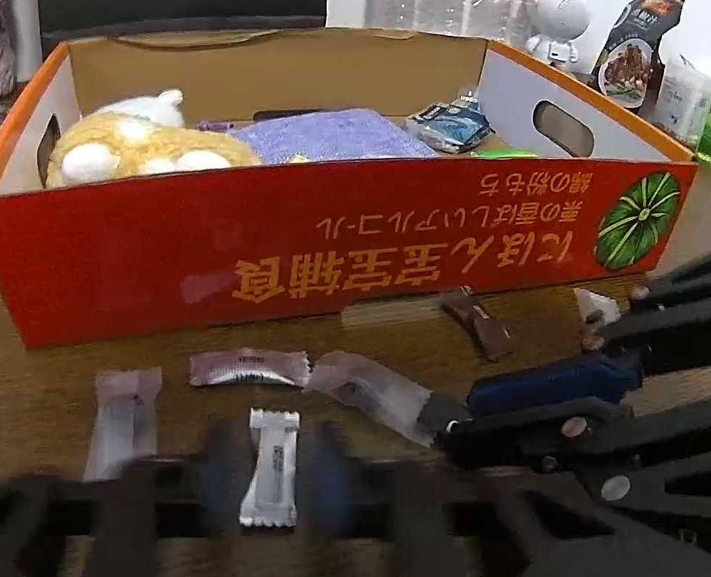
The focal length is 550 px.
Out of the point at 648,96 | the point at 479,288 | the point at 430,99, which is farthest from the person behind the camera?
the point at 648,96

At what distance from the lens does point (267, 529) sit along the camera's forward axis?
146 mm

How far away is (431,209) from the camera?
0.20 metres

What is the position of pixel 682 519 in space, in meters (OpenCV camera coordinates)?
(0.068, 0.045, 0.089)

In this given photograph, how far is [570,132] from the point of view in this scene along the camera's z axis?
0.34 metres

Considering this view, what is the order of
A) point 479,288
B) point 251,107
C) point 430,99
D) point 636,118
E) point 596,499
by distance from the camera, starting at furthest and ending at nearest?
point 430,99 → point 251,107 → point 636,118 → point 479,288 → point 596,499

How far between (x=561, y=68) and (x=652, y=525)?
2.216 feet

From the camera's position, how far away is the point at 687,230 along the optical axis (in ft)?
1.13

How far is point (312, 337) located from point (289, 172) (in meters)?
0.07

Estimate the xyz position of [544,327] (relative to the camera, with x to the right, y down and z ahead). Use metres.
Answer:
(0.085, 0.017, 0.235)

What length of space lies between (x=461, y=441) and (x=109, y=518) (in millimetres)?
116

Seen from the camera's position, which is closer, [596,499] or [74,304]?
[596,499]

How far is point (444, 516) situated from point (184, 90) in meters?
0.35

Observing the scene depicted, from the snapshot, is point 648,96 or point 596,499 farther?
point 648,96

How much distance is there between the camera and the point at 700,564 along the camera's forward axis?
5.8cm

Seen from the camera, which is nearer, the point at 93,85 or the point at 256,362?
the point at 256,362

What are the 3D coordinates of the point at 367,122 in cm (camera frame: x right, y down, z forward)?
(1.1, -11.5, 36.9)

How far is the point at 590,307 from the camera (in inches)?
9.65

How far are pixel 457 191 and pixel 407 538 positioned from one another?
14.7 cm

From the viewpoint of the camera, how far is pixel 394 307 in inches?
9.17

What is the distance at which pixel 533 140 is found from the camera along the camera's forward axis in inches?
14.70

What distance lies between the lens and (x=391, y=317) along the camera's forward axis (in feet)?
0.75

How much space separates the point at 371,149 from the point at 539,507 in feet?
0.92
